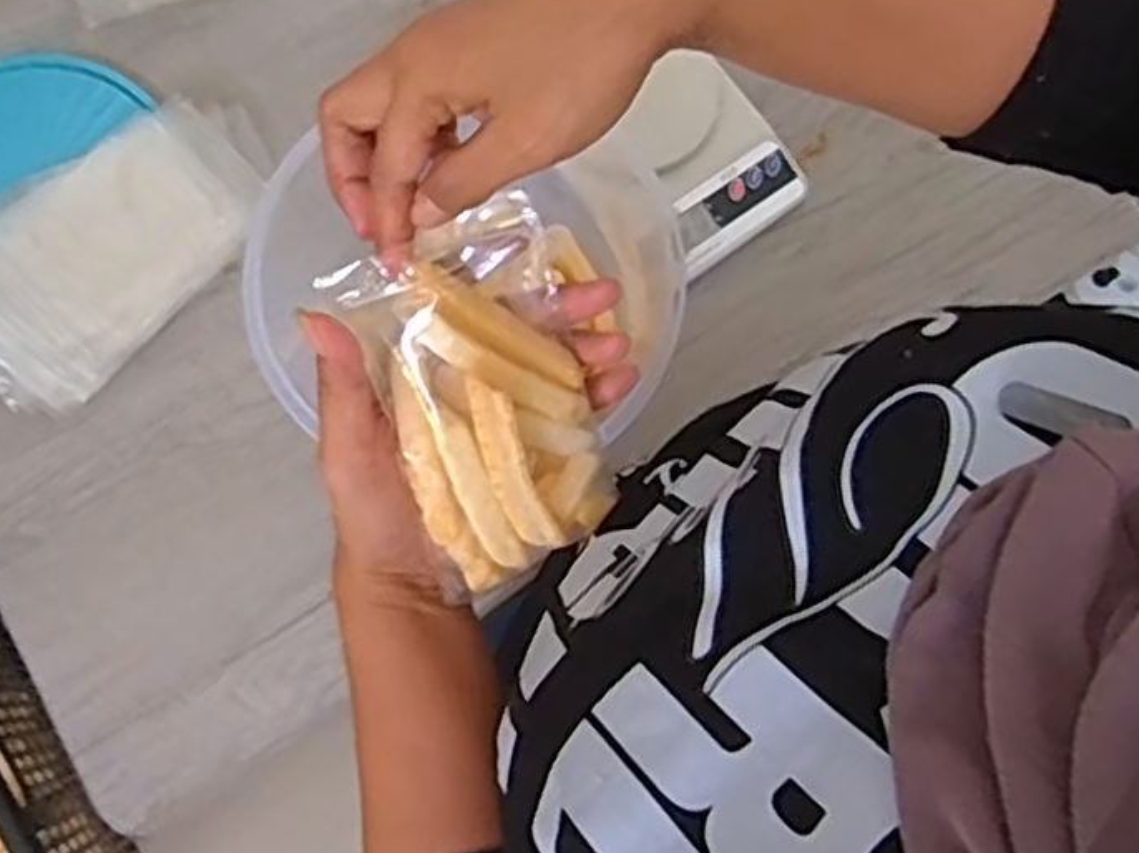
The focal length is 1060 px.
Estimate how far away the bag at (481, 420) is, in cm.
41.2
